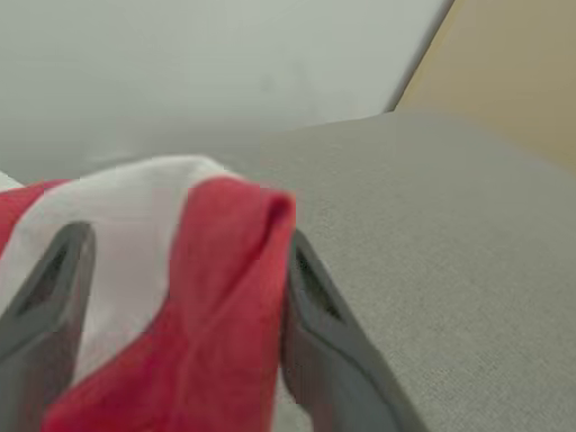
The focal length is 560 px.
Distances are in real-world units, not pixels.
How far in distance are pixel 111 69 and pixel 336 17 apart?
1.371 feet

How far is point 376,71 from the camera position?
1.047 m

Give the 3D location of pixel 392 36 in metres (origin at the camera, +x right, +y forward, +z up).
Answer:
(0.174, 0.979, 0.310)

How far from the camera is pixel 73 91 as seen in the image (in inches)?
23.58

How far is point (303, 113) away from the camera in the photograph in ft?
3.302

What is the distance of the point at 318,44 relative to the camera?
2.951 feet

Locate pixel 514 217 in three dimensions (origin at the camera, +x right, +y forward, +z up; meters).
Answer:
(0.196, 0.522, -0.001)

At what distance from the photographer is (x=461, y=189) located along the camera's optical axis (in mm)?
537

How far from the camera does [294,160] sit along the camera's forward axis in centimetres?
48.0

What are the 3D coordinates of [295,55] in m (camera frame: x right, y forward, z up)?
(0.009, 0.872, 0.253)

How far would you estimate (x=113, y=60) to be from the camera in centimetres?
61.2

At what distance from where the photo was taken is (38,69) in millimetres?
545

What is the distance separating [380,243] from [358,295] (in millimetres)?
72

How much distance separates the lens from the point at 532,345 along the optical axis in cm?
36.1

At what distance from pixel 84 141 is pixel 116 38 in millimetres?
140

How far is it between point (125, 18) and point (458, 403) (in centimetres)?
50.6
